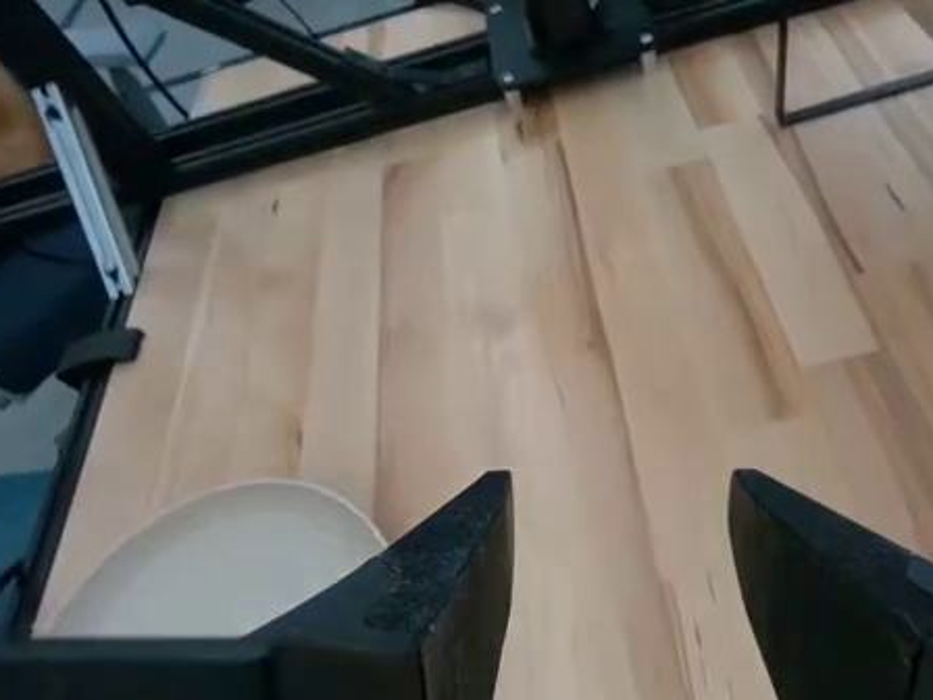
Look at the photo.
The gap from the gripper tips to the beige plate located at column 217, row 553 is around 327 mm.
